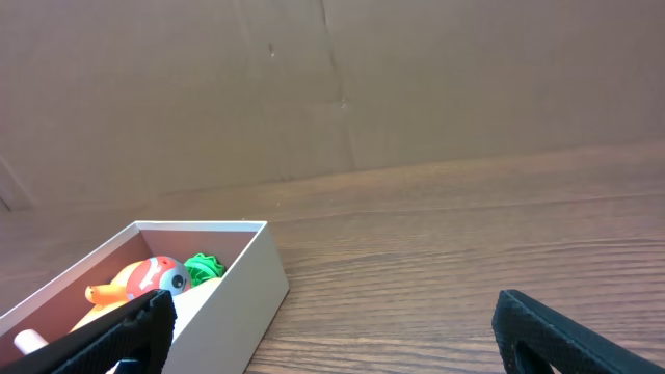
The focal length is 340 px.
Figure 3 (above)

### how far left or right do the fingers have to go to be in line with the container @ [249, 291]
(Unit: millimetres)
Left by 72 mm

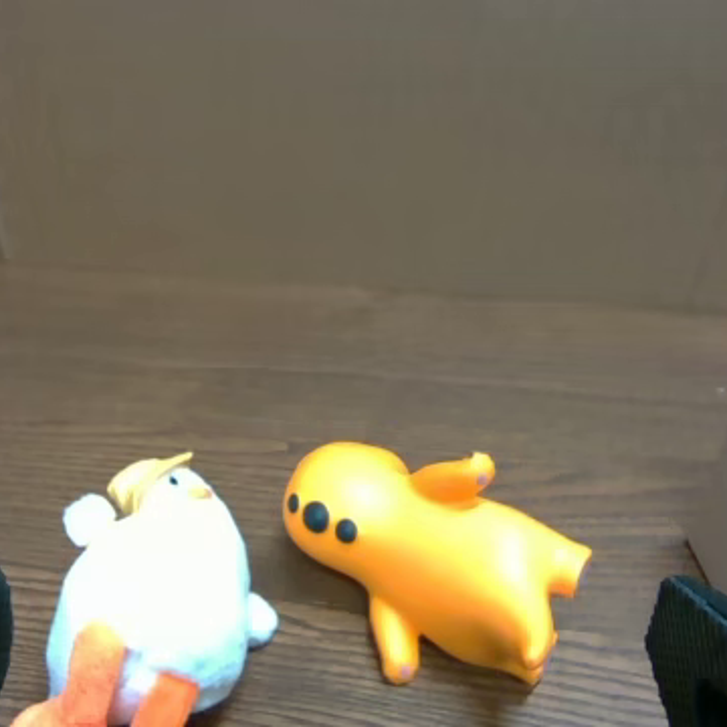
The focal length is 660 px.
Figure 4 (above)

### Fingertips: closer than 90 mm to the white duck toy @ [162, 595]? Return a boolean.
False

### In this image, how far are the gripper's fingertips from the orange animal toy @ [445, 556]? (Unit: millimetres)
179 mm

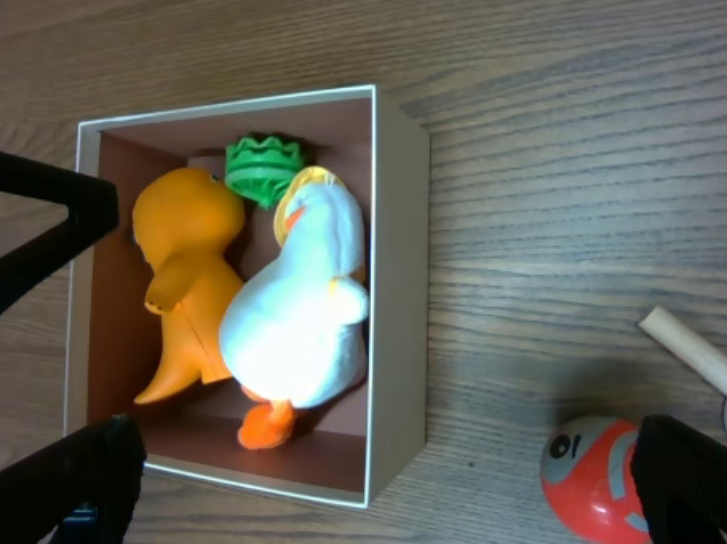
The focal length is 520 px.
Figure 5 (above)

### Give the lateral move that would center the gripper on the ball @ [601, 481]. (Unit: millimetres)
Right by 95 mm

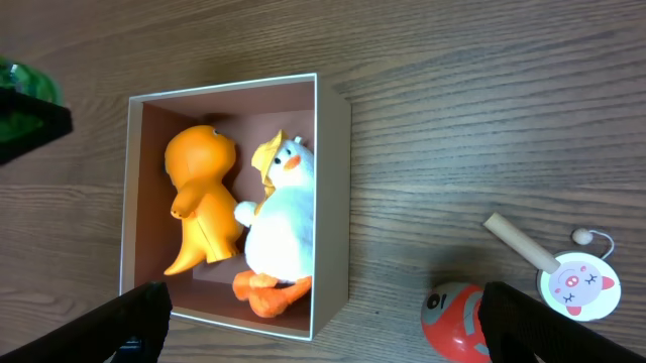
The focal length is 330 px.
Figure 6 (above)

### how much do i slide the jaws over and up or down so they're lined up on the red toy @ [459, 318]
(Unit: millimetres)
Right by 95 mm, then down by 108 mm

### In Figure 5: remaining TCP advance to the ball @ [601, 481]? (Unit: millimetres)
91 mm

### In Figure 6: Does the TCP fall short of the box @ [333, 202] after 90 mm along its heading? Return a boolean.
True

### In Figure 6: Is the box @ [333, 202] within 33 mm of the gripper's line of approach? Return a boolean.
False

